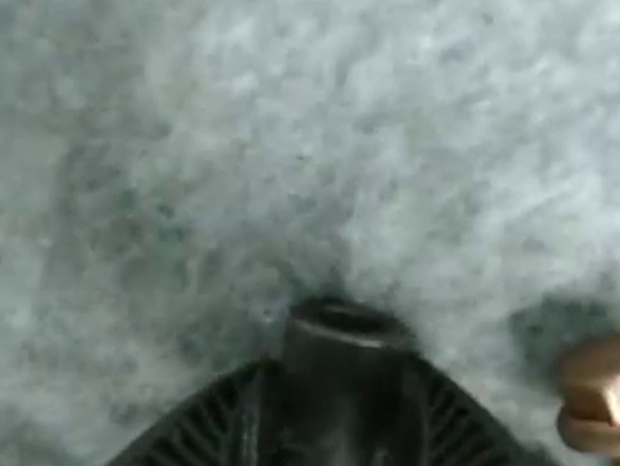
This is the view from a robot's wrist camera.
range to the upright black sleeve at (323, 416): 4 inches
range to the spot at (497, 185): 4 inches
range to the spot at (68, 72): 5 inches
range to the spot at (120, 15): 5 inches
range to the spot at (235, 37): 4 inches
